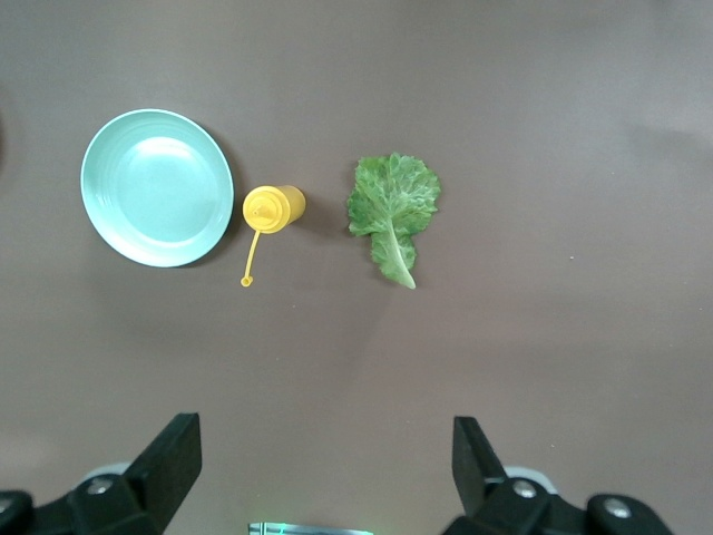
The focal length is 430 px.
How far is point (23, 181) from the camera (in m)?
0.579
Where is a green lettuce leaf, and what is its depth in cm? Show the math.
Location: (397, 190)
Edges: (376, 262), (405, 157)
Span in the image = √((405 - 376)² + (262 - 157)²) = 109 px
Actual span ≈ 13.9 cm
Distance = focal length × actual span / span in the image = 430 × 13.9 / 109 = 54.8 cm
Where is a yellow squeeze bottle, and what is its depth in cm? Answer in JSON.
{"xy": [271, 206], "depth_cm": 42.1}
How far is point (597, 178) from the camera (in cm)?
55.0
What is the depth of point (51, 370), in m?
0.635
